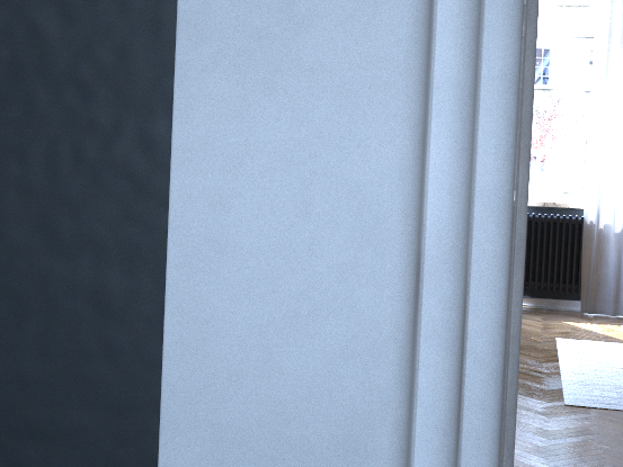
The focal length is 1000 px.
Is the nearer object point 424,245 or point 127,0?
point 424,245

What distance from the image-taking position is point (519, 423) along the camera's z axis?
390 centimetres

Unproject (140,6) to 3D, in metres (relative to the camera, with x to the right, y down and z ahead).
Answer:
(-0.06, -0.08, 0.34)

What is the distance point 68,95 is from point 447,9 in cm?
14

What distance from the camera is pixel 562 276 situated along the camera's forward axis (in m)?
7.63

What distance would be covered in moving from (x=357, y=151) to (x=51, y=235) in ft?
0.40

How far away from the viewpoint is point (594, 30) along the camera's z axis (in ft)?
25.7

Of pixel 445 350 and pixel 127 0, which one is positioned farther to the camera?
pixel 127 0

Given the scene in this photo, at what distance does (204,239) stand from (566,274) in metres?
7.58

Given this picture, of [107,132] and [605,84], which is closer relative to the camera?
[107,132]

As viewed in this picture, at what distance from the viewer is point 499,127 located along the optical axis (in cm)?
32

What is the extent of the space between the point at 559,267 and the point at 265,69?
773cm

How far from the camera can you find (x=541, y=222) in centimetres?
769

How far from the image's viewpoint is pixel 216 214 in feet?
1.02

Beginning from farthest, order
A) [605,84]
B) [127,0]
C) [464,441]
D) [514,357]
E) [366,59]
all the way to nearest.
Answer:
[605,84] → [514,357] → [127,0] → [464,441] → [366,59]

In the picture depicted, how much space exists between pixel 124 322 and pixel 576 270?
7.70 metres

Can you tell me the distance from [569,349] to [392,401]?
5.72 m

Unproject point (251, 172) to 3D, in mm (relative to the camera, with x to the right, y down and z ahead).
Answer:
(-18, -19, 307)

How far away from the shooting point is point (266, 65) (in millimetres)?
304

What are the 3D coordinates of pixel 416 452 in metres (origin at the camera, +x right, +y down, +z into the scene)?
(0.03, 0.07, 0.31)

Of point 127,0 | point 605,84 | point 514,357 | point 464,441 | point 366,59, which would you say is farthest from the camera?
point 605,84

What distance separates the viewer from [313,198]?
0.30m

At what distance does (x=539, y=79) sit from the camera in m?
7.96
